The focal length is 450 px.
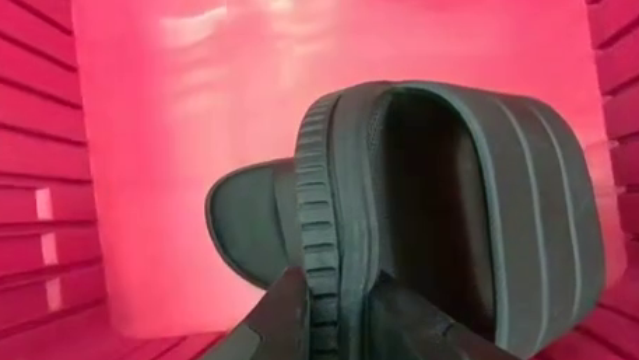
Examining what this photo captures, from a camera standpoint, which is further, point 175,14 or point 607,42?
point 175,14

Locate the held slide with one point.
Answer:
[434, 219]

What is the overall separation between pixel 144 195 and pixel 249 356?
13.33 inches

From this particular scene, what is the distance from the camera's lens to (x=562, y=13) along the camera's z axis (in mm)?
333

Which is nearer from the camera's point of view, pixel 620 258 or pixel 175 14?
pixel 620 258

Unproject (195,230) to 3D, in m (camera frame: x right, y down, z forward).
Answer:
(-0.102, 0.041, 0.364)

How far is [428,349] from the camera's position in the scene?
0.215ft

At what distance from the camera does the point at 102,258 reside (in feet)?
1.203

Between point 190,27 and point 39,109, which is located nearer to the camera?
point 39,109

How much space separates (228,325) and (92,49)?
258 millimetres

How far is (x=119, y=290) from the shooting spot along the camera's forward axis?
1.192ft

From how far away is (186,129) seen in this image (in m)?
0.372

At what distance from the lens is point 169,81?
1.234 feet

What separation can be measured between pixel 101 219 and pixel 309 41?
0.224 metres

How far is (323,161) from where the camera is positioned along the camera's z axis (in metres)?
0.105

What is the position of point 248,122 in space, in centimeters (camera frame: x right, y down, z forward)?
(-5.8, -4.5, 36.5)

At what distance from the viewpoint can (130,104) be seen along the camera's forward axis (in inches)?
14.84

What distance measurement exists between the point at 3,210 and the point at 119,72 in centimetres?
15.6
